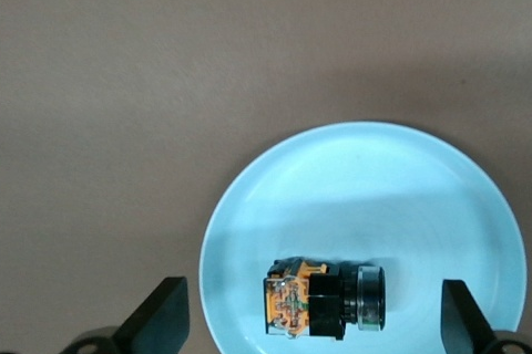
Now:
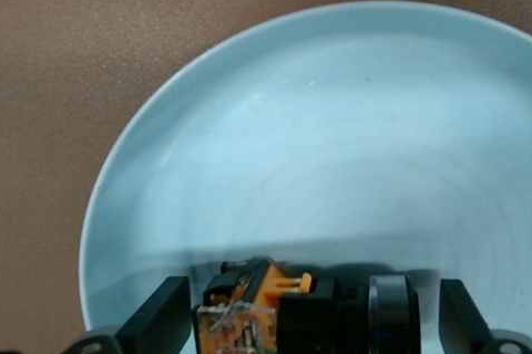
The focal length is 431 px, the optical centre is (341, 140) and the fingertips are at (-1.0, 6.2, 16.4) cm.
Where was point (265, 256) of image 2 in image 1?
[300, 255]
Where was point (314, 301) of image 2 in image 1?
[328, 277]
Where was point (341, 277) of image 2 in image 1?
[343, 266]
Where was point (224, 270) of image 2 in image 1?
[277, 263]
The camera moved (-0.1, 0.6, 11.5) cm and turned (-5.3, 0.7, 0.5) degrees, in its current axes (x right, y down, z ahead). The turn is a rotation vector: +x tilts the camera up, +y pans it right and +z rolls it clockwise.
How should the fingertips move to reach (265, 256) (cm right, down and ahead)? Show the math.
Same point in image 1: (300, 255)
Lens distortion: small
Without the rotation = (300, 255) rotated by (5.3, -0.7, -0.5) degrees = (296, 214)
Parallax in y = 214 − 256 = -42 px
Pixels from centre = 214 − 140 = 74 px
Depth = (focal length × move down − pixels from centre × move ahead) / parallax = (431 × 0.6 − 74 × 11.5) / (-42) = (258.6 − 851) / (-42) = -592.4 / (-42) = 14.1 cm
Right of the camera = (x − centre x) × depth / focal length = (265 − 341) × 14.1 / 431 = -2.5 cm
Down from the camera = (y − centre y) × depth / focal length = (256 − 140) × 14.1 / 431 = 3.8 cm
Offset = (right, down, depth) − fingertips = (-2.5, 3.8, 14.1) − (-1.0, 6.2, 16.4) = (-1.5, -2.4, -2.3) cm
Would the fingertips close on that exact spot? no
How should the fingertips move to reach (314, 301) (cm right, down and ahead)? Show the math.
Same point in image 1: (328, 277)
Lens distortion: small
Without the rotation = (328, 277) rotated by (5.3, -0.7, -0.5) degrees = (324, 234)
Parallax in y = 234 − 301 = -67 px
Pixels from centre = 234 − 140 = 94 px
Depth = (focal length × move down − pixels from centre × move ahead) / parallax = (431 × 0.6 − 94 × 11.5) / (-67) = (258.6 − 1081) / (-67) = -822.4 / (-67) = 12.3 cm
Right of the camera = (x − centre x) × depth / focal length = (314 − 341) × 12.3 / 431 = -0.8 cm
Down from the camera = (y − centre y) × depth / focal length = (301 − 140) × 12.3 / 431 = 4.6 cm
Offset = (right, down, depth) − fingertips = (-0.8, 4.6, 12.3) − (-1.0, 6.2, 16.4) = (0.2, -1.6, -4.1) cm
Would the fingertips close on that exact spot? no
